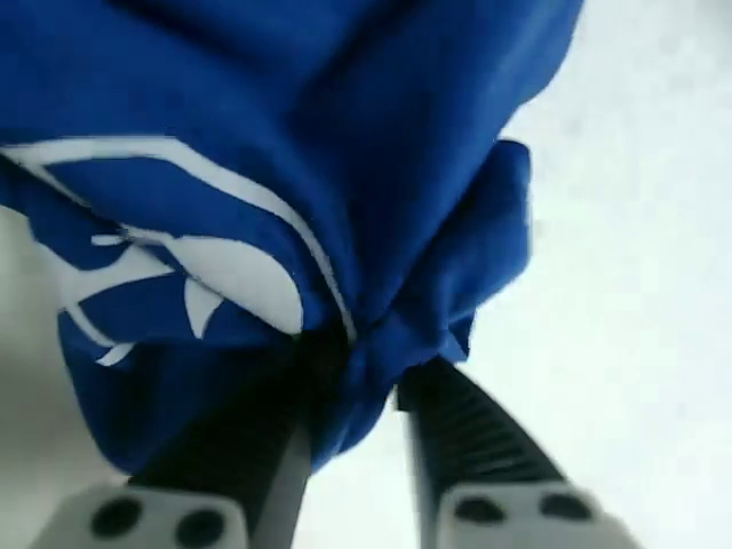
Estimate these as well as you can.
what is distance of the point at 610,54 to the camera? ~14.3 centimetres
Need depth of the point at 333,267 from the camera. ~13.3 centimetres
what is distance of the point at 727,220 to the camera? ~15.7 centimetres
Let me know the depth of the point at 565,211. ~15.3 centimetres
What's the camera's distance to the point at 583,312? ~16.1 centimetres
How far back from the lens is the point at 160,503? ~7.5 centimetres
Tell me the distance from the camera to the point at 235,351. ~13.2 centimetres
